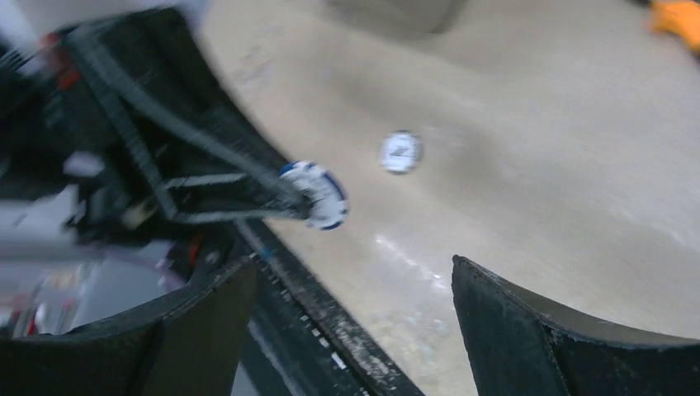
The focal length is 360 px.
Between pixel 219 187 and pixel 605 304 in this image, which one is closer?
pixel 219 187

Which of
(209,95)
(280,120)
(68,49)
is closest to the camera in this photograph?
(68,49)

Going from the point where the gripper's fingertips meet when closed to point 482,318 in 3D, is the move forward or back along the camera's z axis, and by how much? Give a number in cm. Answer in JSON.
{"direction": "back", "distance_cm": 3.7}

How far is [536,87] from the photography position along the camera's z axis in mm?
249

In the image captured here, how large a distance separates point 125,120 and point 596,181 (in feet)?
0.86

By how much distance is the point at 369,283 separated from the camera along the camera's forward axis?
32.3 centimetres

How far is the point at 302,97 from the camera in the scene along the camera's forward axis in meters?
0.40

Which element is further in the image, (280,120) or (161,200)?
(280,120)

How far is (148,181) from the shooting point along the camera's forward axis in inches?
6.99

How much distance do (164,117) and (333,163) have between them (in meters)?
0.21

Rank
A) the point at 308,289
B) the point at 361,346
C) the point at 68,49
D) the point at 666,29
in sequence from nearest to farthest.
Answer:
the point at 68,49, the point at 666,29, the point at 361,346, the point at 308,289

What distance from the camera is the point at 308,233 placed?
37.7 centimetres

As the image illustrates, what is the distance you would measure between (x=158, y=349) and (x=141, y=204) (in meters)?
0.14

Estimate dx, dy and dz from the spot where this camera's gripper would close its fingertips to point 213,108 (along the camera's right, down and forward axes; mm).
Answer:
(-68, -73, 27)

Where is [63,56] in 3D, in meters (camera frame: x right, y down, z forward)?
(-0.120, -0.060, 0.145)

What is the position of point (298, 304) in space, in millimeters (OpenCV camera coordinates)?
(-61, 107, 377)

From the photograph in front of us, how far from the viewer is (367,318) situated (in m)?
0.32

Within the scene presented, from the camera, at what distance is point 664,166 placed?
20.2cm

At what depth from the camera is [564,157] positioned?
234 mm

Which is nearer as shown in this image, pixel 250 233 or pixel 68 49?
pixel 68 49

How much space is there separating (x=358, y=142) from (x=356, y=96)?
0.156ft

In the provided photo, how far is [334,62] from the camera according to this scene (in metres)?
0.38

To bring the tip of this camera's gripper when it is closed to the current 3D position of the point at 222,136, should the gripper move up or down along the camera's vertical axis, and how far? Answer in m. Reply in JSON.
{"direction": "up", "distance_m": 0.057}

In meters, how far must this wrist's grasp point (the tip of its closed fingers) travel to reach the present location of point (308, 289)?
0.24

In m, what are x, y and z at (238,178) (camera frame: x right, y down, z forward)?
(-0.057, -0.012, 0.174)

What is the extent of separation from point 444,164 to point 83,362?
26.4 cm
